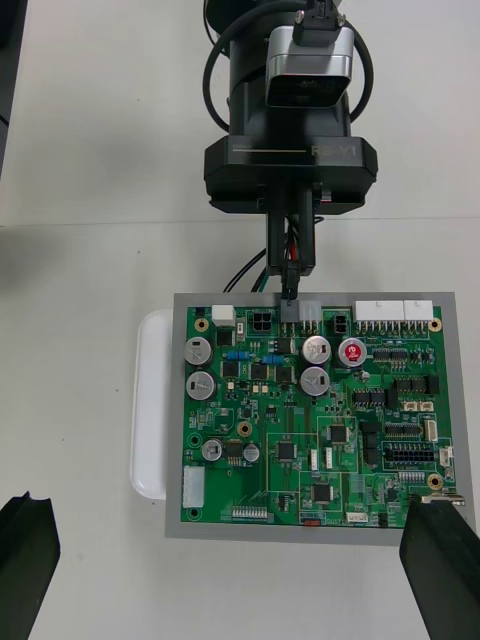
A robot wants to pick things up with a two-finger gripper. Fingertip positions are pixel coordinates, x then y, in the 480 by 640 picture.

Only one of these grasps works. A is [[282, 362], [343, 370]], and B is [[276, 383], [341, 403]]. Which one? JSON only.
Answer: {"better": "B", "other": "blocked"}

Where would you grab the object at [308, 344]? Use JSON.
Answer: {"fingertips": [[285, 313], [342, 423]]}

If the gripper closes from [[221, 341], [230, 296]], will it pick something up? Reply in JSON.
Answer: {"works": true}

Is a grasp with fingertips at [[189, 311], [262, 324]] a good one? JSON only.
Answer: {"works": true}

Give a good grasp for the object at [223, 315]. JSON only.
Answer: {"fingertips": [[220, 345], [241, 296]]}

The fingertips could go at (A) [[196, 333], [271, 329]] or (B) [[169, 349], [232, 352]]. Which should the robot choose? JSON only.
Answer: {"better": "B", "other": "finger_hits_object"}

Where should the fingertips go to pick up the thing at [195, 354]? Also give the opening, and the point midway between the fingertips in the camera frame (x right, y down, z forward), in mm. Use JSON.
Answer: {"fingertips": [[172, 353], [229, 350]], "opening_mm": 38, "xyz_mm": [-22, 20, 260]}

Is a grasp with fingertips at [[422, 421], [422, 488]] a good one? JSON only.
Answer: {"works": true}

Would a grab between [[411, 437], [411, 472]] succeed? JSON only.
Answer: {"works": true}

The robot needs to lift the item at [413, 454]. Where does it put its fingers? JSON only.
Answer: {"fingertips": [[409, 429], [411, 479]]}

